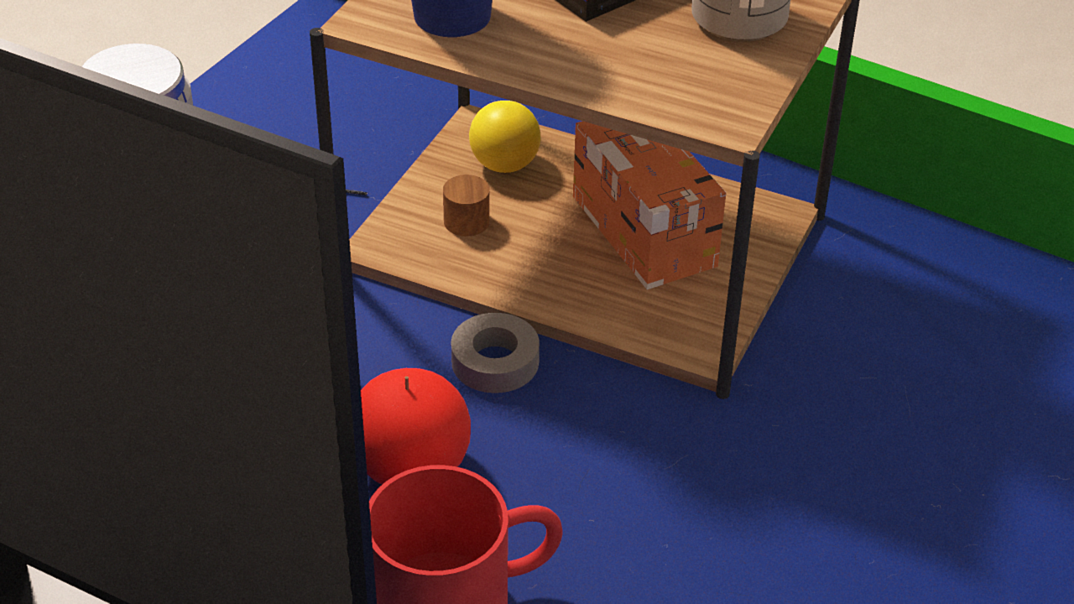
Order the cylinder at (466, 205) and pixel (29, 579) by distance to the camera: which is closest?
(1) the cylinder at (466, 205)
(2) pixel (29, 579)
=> 2
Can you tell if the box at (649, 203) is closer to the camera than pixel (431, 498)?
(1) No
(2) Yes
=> 1
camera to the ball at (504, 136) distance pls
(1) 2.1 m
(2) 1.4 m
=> 2
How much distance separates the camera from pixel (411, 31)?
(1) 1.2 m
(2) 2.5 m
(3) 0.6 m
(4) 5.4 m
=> 1
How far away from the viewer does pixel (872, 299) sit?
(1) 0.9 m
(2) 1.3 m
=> 2
